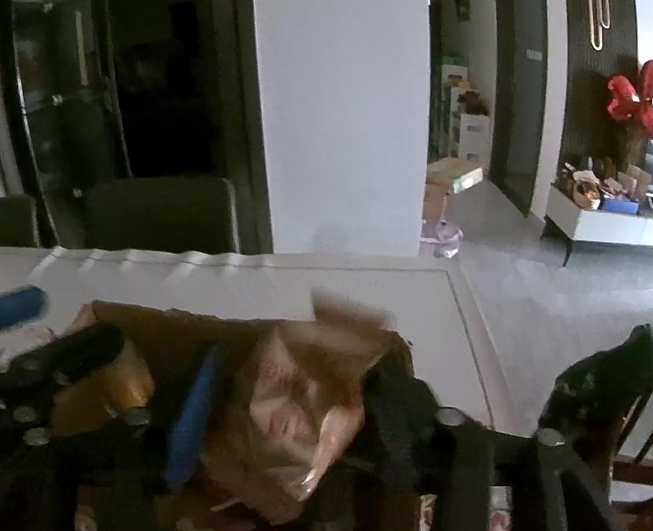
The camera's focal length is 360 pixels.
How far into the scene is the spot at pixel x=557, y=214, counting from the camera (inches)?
about 74 inches

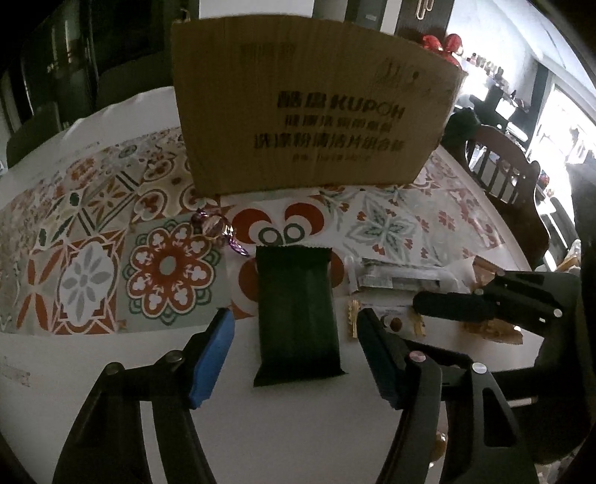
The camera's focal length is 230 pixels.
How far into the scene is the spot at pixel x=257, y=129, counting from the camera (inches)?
about 6 inches

